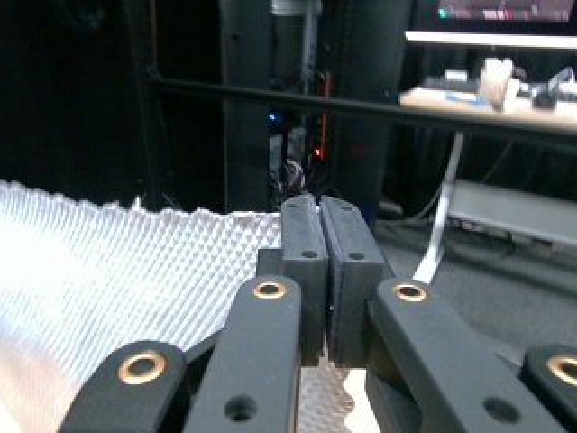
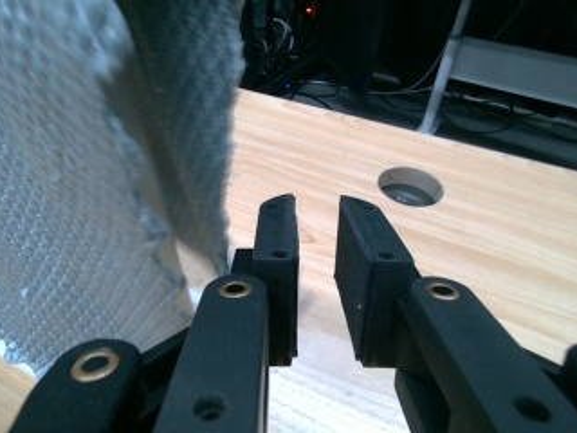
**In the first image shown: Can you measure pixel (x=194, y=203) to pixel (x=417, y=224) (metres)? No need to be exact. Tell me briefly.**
Around 1.1 m.

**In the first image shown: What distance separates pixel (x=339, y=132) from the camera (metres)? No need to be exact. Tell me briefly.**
1.9 m.

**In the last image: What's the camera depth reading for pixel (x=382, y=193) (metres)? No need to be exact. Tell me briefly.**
Close to 0.3 m.

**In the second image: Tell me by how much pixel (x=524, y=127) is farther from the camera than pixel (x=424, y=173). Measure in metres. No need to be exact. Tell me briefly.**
About 1.3 m.

